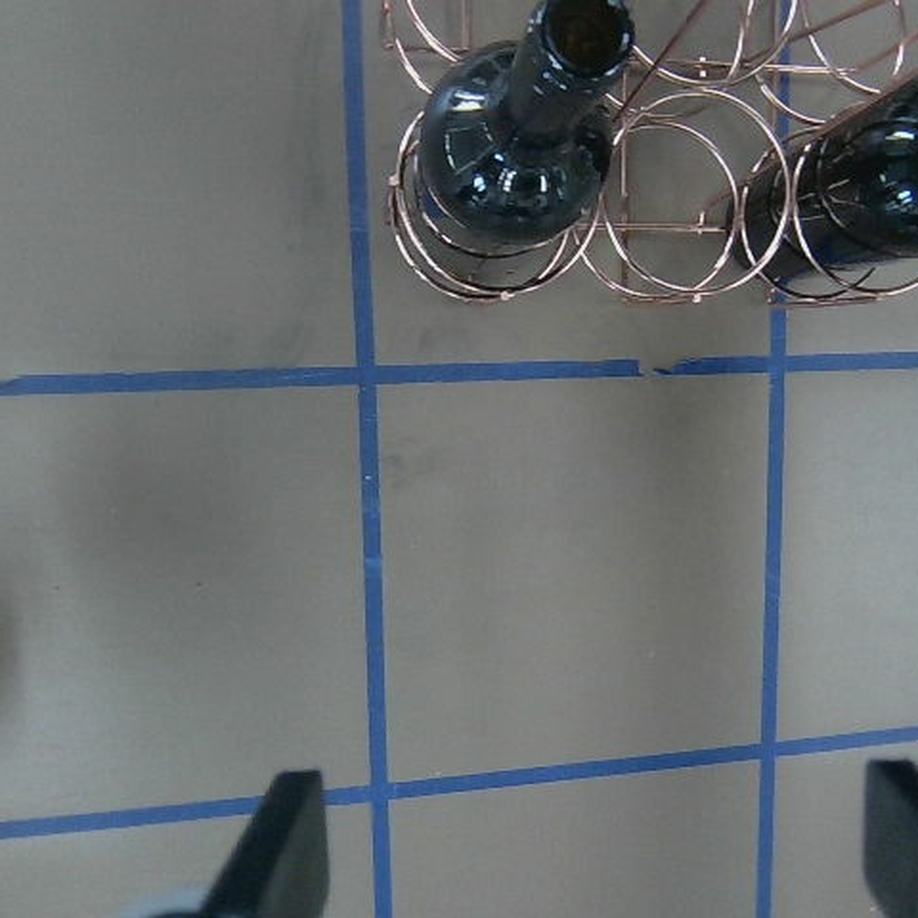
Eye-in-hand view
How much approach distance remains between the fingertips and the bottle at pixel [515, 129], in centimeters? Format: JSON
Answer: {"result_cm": 13.5}
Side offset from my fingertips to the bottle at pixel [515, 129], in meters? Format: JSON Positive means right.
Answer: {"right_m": -0.015}
